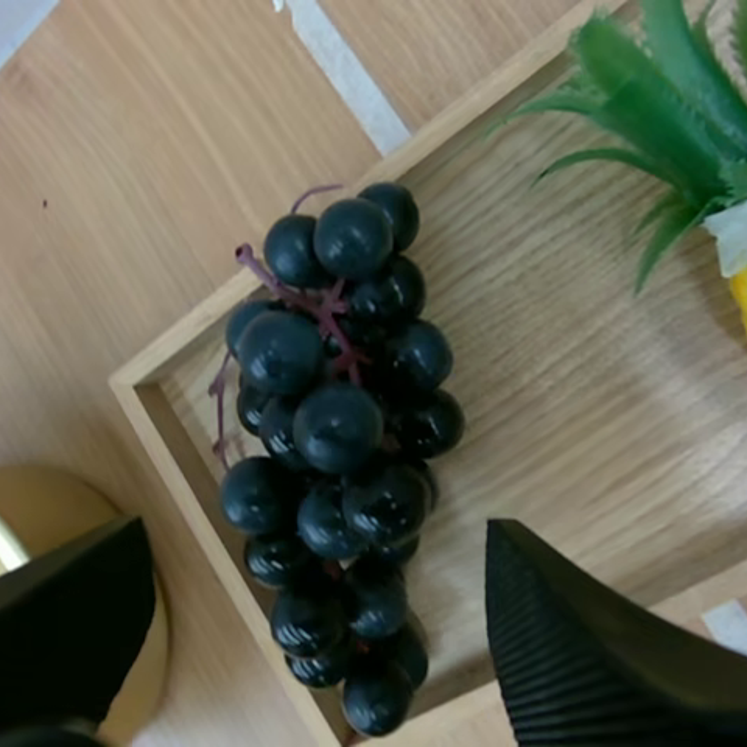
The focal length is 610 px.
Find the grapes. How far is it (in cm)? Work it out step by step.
Pixel: (335, 434)
Edge pixels: (305, 461), (370, 396)
Size in the image = √((370 − 305)² + (461 − 396)²) = 92 px
True size ≈ 2.1 cm
Depth = focal length × true size / size in the image = 610 × 2.1 / 92 = 13.9 cm
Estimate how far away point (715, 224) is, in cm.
13.8
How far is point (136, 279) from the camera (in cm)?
24.2
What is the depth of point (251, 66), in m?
0.221
